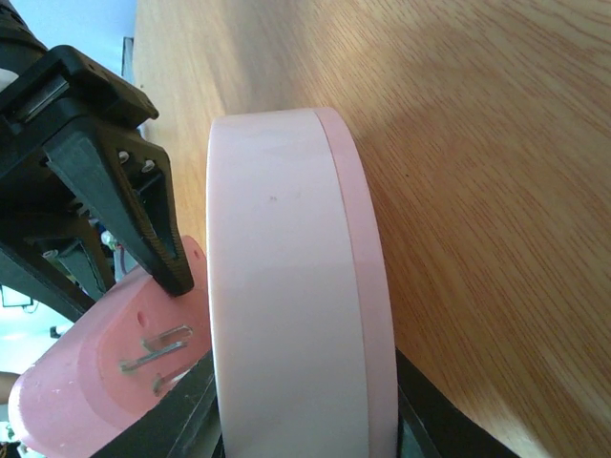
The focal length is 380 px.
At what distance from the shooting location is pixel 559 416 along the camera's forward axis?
0.250ft

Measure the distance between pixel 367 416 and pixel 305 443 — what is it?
11mm

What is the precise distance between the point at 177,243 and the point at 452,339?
123mm

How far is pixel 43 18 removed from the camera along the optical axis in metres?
0.584

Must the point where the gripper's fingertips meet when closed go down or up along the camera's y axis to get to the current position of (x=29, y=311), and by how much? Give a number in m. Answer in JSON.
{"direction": "down", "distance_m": 0.657}

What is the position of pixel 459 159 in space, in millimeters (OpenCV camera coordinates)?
(39, -17, 94)

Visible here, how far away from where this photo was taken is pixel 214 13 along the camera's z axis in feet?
0.819

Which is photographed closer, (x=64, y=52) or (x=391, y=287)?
(x=391, y=287)

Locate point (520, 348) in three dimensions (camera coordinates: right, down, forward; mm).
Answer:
(48, 27, 82)

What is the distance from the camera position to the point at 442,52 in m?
0.096

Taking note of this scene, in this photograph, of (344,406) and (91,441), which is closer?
(344,406)

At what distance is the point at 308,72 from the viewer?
0.152 m

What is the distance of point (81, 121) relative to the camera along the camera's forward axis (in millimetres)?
137

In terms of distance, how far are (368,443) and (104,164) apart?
5.10 inches

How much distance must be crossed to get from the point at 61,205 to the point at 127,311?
8.9 cm

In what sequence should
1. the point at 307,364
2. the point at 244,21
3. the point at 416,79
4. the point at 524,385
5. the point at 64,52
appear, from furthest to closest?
1. the point at 244,21
2. the point at 64,52
3. the point at 416,79
4. the point at 524,385
5. the point at 307,364

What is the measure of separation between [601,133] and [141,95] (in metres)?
0.190

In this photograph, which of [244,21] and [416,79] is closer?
[416,79]

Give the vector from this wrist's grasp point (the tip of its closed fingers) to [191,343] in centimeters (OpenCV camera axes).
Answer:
(-4.7, 1.5, 6.0)

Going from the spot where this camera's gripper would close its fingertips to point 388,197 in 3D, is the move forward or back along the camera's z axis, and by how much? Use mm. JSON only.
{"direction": "forward", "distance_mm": 21}

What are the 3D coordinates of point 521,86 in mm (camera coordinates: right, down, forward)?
(47, -30, 79)

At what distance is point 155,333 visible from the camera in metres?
0.140

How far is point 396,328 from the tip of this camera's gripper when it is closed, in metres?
0.035

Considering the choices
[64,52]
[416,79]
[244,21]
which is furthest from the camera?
[244,21]

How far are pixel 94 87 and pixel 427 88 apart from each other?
5.16 inches

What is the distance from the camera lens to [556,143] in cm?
7.4

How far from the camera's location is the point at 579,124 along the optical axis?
0.232 feet
